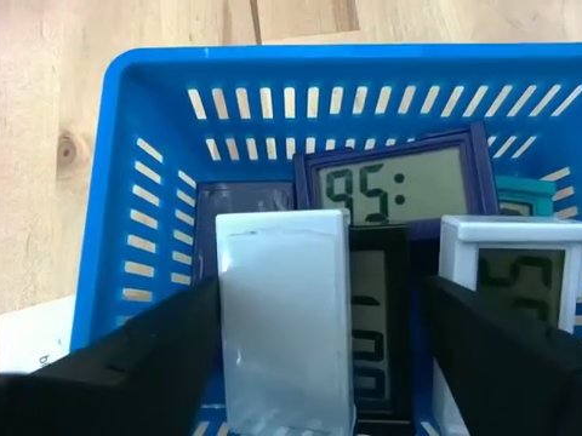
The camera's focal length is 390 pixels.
Prompt: How far apart are the jaw tips and the blue tray at (127, 182)? A rough figure will do. Write numbers in words.
Response: Six centimetres

Prompt: What's the hand-relative offset to the white paper slip at (30, 339)? A rough figure will do. Write numbers in words.
Response: Left: nine centimetres, down: two centimetres, forward: zero centimetres

Prompt: relative position of the white block at (285, 317) wrt fingertips in gripper coords
A rough figure will do. Write numbers in words.
Response: Left: one centimetre, down: zero centimetres, back: one centimetre

Prompt: I need the distance from the fingertips to the black display box at (383, 321). A rough figure will do. Write numbers in words.
Response: Two centimetres

